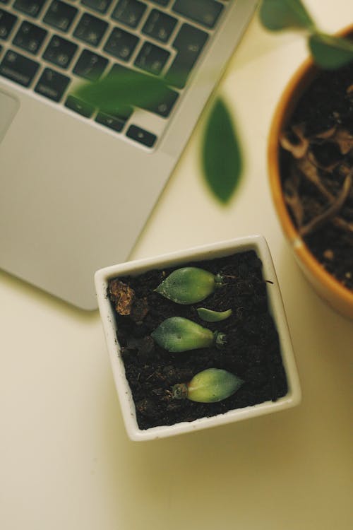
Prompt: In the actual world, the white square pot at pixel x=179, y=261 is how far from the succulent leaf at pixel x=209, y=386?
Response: Straight-line distance, the white square pot at pixel x=179, y=261 to the succulent leaf at pixel x=209, y=386: 6.8 cm.

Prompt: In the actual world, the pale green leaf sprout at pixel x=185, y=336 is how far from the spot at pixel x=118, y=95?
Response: Straight-line distance, the pale green leaf sprout at pixel x=185, y=336 to the spot at pixel x=118, y=95: 15.8 cm.

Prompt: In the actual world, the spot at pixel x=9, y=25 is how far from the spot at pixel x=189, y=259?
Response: Straight-line distance, the spot at pixel x=9, y=25 to the spot at pixel x=189, y=259: 17.3 cm.

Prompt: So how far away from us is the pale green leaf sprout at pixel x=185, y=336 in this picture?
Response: Seen from the camera, the pale green leaf sprout at pixel x=185, y=336 lies at a depth of 44.4 cm.

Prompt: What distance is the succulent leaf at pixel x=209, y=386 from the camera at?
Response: The scene depth at the succulent leaf at pixel x=209, y=386 is 44.3 cm.

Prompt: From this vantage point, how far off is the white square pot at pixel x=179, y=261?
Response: The camera sees the white square pot at pixel x=179, y=261 at a depth of 44.6 cm.

